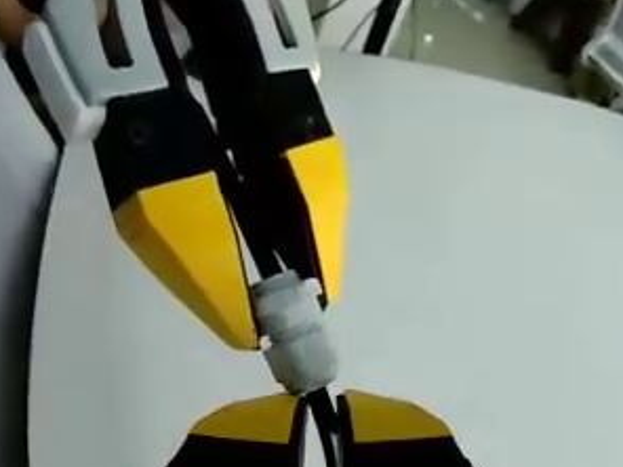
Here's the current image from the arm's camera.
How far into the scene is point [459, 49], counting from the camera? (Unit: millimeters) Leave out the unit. 2525
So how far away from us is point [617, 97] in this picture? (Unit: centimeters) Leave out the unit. 216.7
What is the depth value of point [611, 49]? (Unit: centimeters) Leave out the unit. 198.8
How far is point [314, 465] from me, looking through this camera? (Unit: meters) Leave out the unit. 0.243
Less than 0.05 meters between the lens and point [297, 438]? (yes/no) No
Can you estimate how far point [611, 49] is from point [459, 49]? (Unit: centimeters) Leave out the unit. 97.8
